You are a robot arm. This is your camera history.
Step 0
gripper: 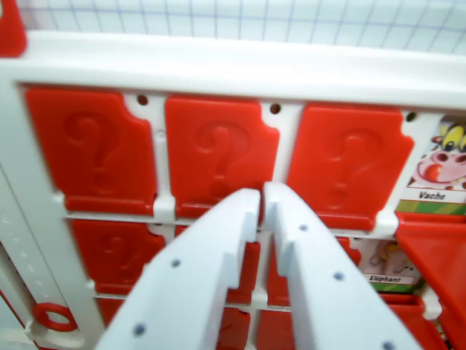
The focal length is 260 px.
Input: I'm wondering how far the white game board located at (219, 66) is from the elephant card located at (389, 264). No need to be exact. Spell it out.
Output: nine centimetres
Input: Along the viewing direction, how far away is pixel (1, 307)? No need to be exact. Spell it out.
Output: fourteen centimetres
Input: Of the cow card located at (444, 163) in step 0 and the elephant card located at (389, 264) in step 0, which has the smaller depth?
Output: the cow card
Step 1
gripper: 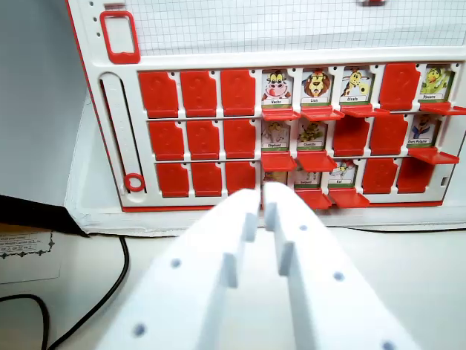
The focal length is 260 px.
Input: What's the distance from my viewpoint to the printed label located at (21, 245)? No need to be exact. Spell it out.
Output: twenty-six centimetres
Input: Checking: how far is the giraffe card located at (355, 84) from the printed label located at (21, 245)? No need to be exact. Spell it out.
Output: thirty-five centimetres
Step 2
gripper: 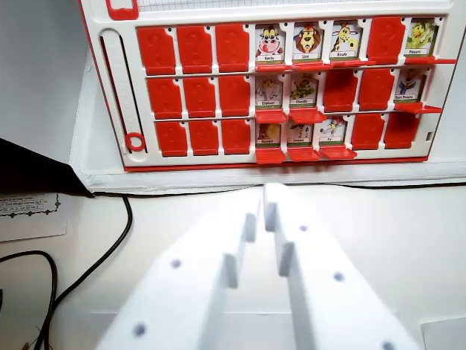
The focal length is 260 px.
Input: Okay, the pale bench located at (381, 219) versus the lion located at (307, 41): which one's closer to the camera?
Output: the lion
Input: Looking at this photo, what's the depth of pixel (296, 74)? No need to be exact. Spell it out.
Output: twenty-two centimetres
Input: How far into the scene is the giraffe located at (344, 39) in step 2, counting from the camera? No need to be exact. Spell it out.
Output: twenty-one centimetres
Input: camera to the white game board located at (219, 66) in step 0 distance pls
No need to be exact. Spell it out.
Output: five centimetres
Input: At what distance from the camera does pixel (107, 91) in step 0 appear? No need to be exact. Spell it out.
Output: six centimetres
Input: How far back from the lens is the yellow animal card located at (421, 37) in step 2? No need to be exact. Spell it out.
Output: twenty-one centimetres
